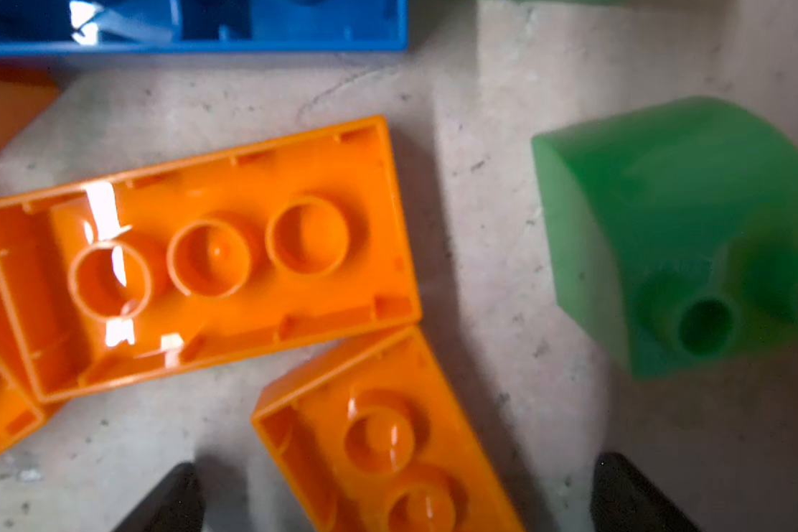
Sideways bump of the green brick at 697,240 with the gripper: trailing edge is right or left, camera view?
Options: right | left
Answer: left
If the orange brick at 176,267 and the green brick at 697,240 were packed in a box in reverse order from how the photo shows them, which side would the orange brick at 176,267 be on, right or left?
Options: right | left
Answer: right
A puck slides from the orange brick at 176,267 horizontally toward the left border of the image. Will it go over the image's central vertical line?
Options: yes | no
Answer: no
